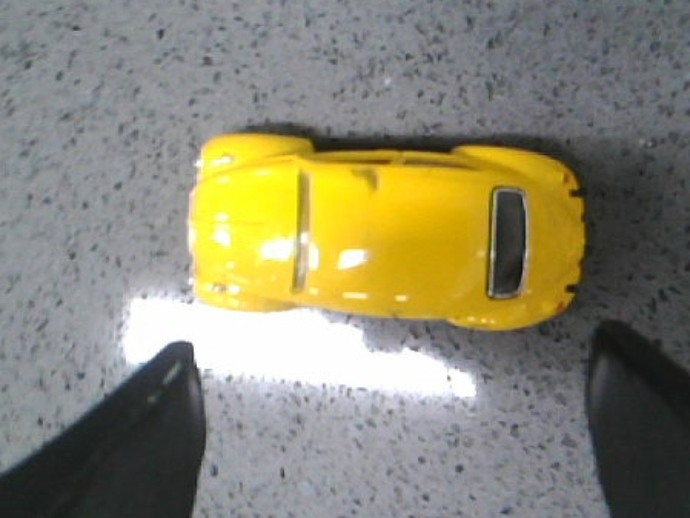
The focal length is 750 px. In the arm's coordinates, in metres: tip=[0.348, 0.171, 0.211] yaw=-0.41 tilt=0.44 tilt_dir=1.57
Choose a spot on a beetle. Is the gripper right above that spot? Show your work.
Beetle: at (386, 251)
Going straight down, the gripper lands at: (459, 324)
Error right in the image ≈ -0.016 m
Error up in the image ≈ 0.018 m
Image right, in the arm's axes = (cos(yaw), sin(yaw)) = (cos(-0.41), sin(-0.41)) = (0.917, -0.399)
Image up, in the arm's axes = (-sin(yaw), cos(yaw)) = (0.399, 0.917)
Move = error right × image right + error up × image up = -0.016 × (0.917, -0.399) + 0.018 × (0.399, 0.917) = (-0.007, 0.023) m
Target = tip + move = (0.348, 0.171) + (-0.007, 0.023) = (0.341, 0.194) m
Distance to move = √((-0.007)² + 0.023²) = 0.024 m
Lined up (within 0.02 m)? 0.024 ≥ 0.02, so no
